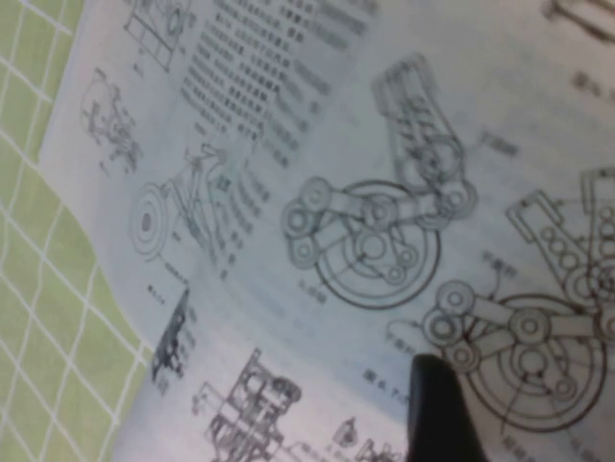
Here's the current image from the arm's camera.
- For the spot at (405, 214) and the spot at (125, 244), whose distance to the camera is larger?
- the spot at (125, 244)
- For the spot at (48, 436) and the spot at (494, 233), whose distance to the camera is larger?
- the spot at (48, 436)
- For the spot at (149, 265) and the spot at (27, 89), whose distance to the camera is larger?
- the spot at (27, 89)
- I'd like the distance from the camera to the spot at (138, 172).
- 25.1 cm
- Checking: how far is the spot at (125, 244) from the spot at (138, 172)?
- 3.4 cm
- In the actual world, the spot at (48, 436) is how far from the spot at (494, 233)?
- 30.4 cm
